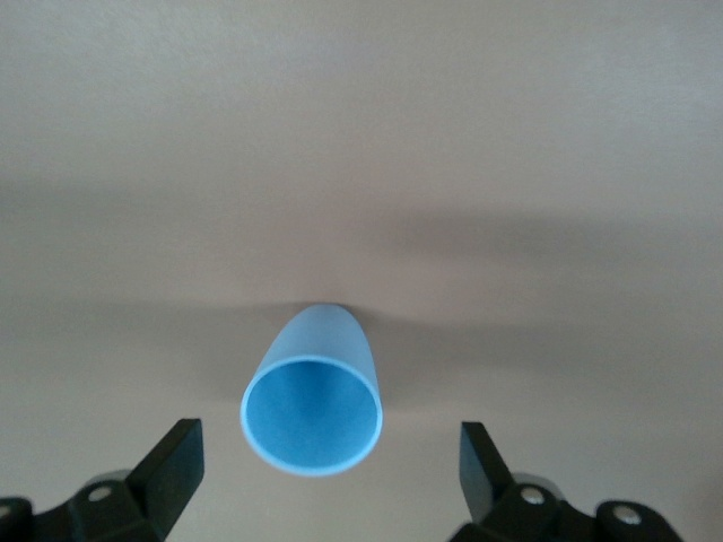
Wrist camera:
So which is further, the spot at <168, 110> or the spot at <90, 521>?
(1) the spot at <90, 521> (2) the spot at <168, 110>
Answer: (2) the spot at <168, 110>
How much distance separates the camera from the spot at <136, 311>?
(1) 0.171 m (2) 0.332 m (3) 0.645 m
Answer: (2) 0.332 m
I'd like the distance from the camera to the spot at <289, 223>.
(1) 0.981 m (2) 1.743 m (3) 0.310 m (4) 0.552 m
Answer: (3) 0.310 m
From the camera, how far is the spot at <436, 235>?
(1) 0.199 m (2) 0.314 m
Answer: (2) 0.314 m
